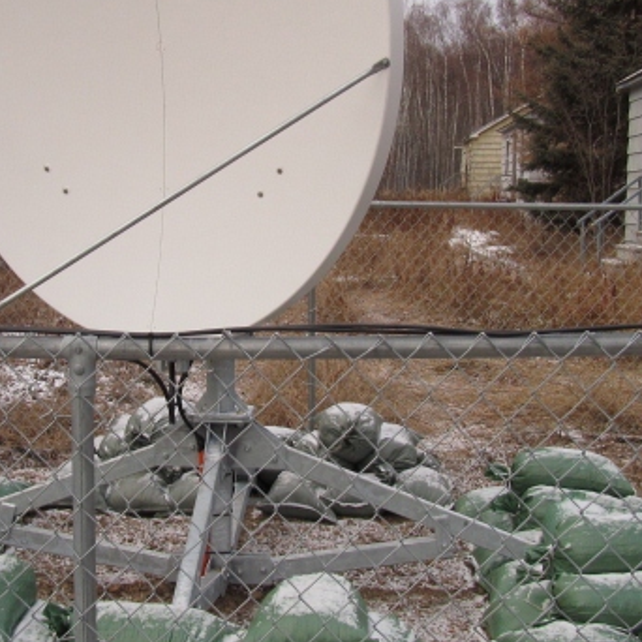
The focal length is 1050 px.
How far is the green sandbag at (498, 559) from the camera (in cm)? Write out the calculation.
Opposite edges: (488, 508), (488, 587)
Real span ≈ 31.1 cm
Apparent span = 587 − 508 = 79 px
Distance = focal length × real span ÷ apparent span = 1050 × 31.1 ÷ 79 = 413.4 cm
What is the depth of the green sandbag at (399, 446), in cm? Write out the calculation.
Opposite edges: (399, 424), (399, 471)
Real span ≈ 23.9 cm
Apparent span = 471 − 424 = 47 px
Distance = focal length × real span ÷ apparent span = 1050 × 23.9 ÷ 47 = 533.9 cm
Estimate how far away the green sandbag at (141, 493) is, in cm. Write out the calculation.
Opposite edges: (103, 495), (167, 492)
Real span ≈ 31.3 cm
Apparent span = √((167 − 103)² + (495 − 492)²) = 64 px
Distance = focal length × real span ÷ apparent span = 1050 × 31.3 ÷ 64 = 513.5 cm
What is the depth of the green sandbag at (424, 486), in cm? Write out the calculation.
Opposite edges: (396, 476), (452, 497)
Real span ≈ 28.2 cm
Apparent span = √((452 − 396)² + (497 − 476)²) = 60 px
Distance = focal length × real span ÷ apparent span = 1050 × 28.2 ÷ 60 = 493.5 cm
